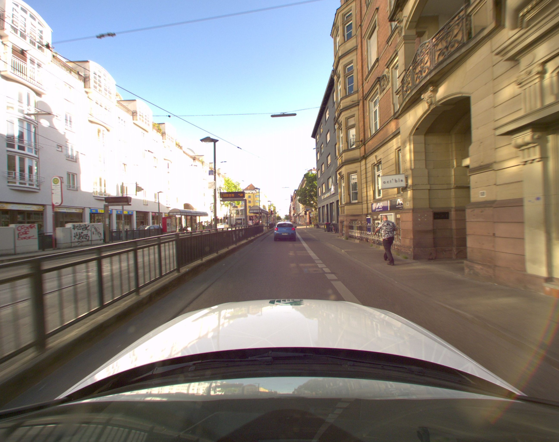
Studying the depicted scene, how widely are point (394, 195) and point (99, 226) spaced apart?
18.1 metres

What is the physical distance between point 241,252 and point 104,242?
36.5 feet

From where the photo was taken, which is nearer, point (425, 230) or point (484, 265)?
point (484, 265)

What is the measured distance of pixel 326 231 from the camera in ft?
76.5

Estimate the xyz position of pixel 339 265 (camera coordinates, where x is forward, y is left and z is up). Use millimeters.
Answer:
(7446, -2016, -1596)

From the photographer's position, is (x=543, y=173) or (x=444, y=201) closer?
(x=543, y=173)

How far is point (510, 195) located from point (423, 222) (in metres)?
3.35

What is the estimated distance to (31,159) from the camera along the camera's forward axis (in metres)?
17.3

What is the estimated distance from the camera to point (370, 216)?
1291cm

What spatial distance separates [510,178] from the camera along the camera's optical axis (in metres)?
4.33

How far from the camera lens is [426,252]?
757 cm

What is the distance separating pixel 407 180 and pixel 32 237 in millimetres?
17257

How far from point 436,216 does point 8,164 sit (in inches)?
1068

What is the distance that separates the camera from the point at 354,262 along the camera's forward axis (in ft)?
25.9

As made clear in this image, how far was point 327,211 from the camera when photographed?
2730 cm

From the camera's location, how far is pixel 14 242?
375 inches

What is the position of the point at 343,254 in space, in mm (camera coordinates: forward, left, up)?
(9861, -2823, -1610)

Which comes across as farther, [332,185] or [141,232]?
[332,185]

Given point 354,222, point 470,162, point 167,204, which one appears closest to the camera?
point 470,162

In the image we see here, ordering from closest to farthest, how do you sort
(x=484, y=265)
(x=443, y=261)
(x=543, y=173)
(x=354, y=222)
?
1. (x=543, y=173)
2. (x=484, y=265)
3. (x=443, y=261)
4. (x=354, y=222)

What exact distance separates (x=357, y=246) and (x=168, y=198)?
33911 millimetres

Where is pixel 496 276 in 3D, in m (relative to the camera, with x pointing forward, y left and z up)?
(4.58, -4.66, -1.23)

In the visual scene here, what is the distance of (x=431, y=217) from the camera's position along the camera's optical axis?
763cm
